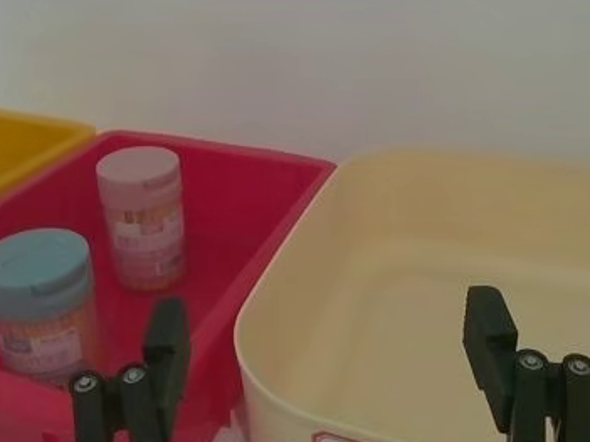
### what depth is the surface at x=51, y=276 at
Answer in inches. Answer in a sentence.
Measured from the camera, the surface at x=51, y=276 is 11.7 in away.

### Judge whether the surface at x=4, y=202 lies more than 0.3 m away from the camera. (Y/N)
Y

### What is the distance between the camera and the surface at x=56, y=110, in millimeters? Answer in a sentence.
From the lens, the surface at x=56, y=110 is about 610 mm away.

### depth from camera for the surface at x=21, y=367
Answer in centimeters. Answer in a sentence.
The surface at x=21, y=367 lies at roughly 31.2 cm from the camera.

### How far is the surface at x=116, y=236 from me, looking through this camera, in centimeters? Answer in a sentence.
The z-distance from the camera to the surface at x=116, y=236 is 40.0 cm.

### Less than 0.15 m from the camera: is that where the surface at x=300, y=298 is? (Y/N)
N

